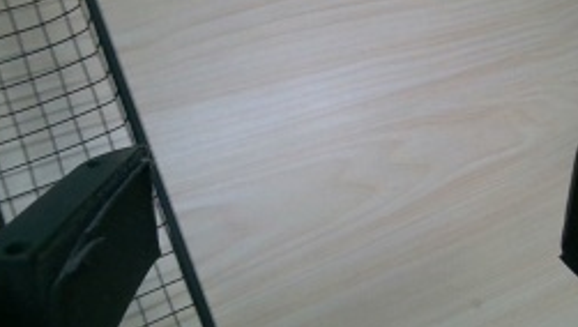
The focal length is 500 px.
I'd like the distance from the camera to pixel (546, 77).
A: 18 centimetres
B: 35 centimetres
B
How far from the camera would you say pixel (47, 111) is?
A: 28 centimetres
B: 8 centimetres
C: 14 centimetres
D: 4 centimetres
A
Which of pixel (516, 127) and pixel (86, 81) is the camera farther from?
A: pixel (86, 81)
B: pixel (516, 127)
B
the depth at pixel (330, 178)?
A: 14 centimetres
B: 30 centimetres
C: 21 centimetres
B
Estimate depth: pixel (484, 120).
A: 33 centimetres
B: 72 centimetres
A
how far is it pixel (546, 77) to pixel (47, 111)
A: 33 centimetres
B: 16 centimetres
A
